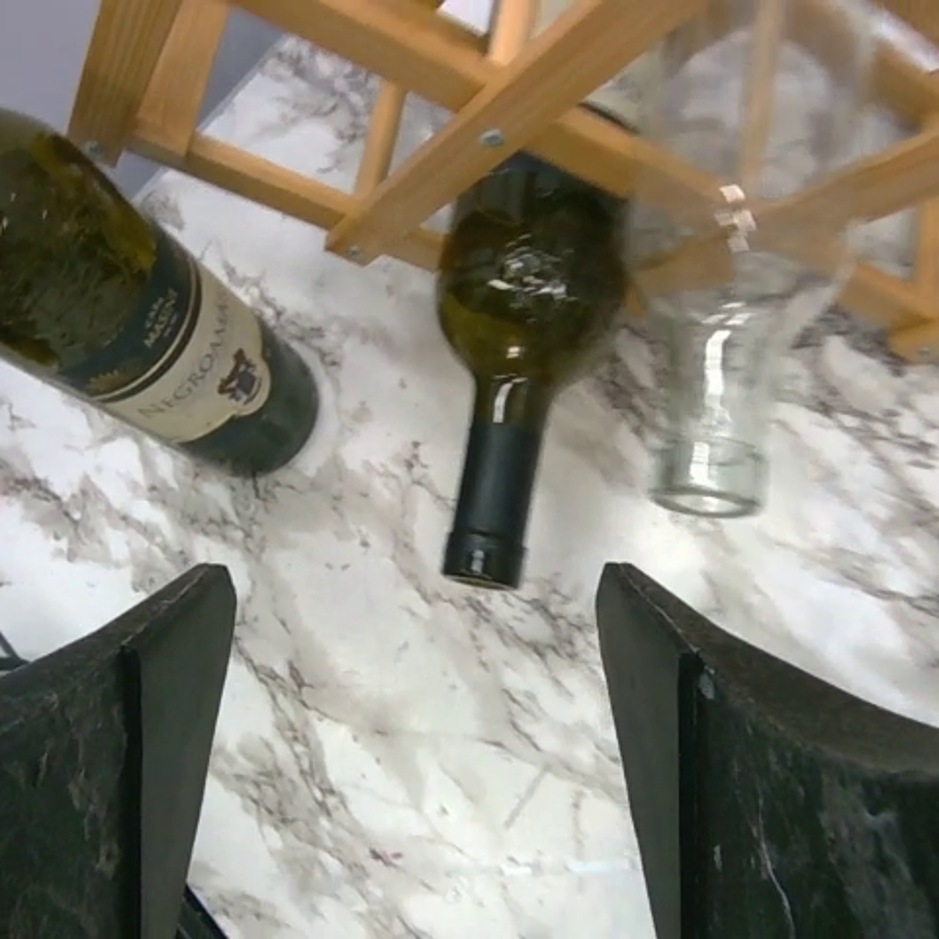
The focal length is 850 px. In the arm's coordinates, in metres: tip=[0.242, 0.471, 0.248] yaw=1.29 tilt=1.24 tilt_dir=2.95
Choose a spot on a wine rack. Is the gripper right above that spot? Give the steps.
Wine rack: pixel (533, 108)
Where the gripper would land: (585, 700)
Error right in the image: about 0.017 m (as if seen from straight overhead; perspective puts the point's pixel left of the landing spot)
Error up in the image: about 0.151 m
Image right, in the arm's axes = (cos(yaw), sin(yaw)) = (cos(1.29), sin(1.29)) = (0.277, 0.961)
Image up, in the arm's axes = (-sin(yaw), cos(yaw)) = (-0.961, 0.277)
Move = error right * image right + error up * image up = 0.017 * (0.277, 0.961) + 0.151 * (-0.961, 0.277) = (-0.140, 0.058) m
New position = tip + move = (0.242, 0.471) + (-0.140, 0.058) = (0.102, 0.529) m
Distance to move = sqrt((-0.140)^2 + 0.058^2) = 0.152 m
Lined up (within 0.02 m)? 0.152 >= 0.02, so no
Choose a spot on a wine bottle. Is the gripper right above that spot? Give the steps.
Wine bottle: pixel (527, 294)
Where the gripper would land: (585, 700)
Error right in the image: about 0.002 m
Error up in the image: about 0.131 m
Image right, in the arm's axes = (cos(yaw), sin(yaw)) = (cos(1.29), sin(1.29)) = (0.277, 0.961)
Image up, in the arm's axes = (-sin(yaw), cos(yaw)) = (-0.961, 0.277)
Move = error right * image right + error up * image up = 0.002 * (0.277, 0.961) + 0.131 * (-0.961, 0.277) = (-0.125, 0.038) m
New position = tip + move = (0.242, 0.471) + (-0.125, 0.038) = (0.117, 0.509) m
Distance to move = sqrt((-0.125)^2 + 0.038^2) = 0.131 m
Lined up (within 0.02 m)? 0.131 >= 0.02, so no
